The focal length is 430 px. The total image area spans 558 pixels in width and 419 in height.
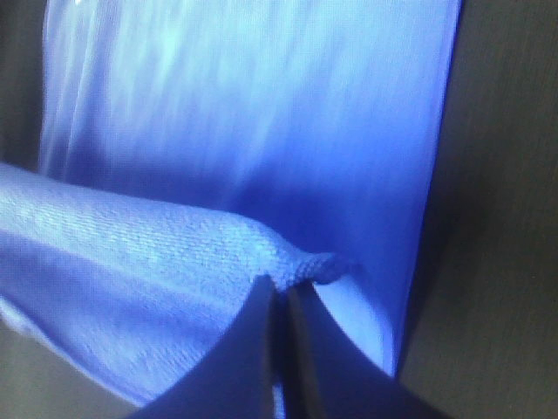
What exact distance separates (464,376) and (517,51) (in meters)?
0.137

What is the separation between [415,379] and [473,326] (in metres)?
0.037

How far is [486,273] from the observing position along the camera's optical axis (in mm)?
183

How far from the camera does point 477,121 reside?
0.183 m

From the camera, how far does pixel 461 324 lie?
0.620ft

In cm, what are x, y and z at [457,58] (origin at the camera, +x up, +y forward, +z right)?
(5.8, 18.7, 7.6)

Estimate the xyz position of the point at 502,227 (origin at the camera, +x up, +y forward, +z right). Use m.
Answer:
(-0.013, 0.180, 0.091)

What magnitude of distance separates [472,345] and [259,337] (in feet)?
0.455

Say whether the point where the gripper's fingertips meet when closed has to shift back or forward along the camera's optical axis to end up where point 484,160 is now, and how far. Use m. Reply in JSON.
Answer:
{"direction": "forward", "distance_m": 0.062}

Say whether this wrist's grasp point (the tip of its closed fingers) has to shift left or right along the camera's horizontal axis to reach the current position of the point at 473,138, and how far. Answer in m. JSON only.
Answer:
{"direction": "right", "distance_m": 0.081}

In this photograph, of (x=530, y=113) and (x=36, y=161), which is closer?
(x=530, y=113)

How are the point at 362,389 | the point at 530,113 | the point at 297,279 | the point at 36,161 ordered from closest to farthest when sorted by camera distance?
the point at 362,389 < the point at 297,279 < the point at 530,113 < the point at 36,161

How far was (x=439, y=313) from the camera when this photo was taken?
193 millimetres

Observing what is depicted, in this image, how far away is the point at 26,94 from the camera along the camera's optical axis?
0.343 meters

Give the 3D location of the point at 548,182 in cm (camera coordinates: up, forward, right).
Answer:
(0.5, 17.1, 10.5)

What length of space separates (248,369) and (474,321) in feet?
0.477

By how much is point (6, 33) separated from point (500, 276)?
393 mm

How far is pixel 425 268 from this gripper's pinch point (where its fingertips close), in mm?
100

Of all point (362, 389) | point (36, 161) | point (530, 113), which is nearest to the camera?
point (362, 389)

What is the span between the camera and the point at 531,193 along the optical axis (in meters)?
0.174

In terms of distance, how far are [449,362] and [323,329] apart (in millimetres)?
131

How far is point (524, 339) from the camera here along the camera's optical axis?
0.581 ft

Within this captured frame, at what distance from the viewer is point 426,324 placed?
196 millimetres

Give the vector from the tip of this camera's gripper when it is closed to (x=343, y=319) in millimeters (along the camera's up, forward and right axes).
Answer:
(-24, 74, 28)

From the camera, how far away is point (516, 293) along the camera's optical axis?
0.585 feet

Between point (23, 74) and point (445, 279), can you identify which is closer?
point (445, 279)

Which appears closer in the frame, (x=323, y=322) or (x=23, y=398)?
(x=323, y=322)
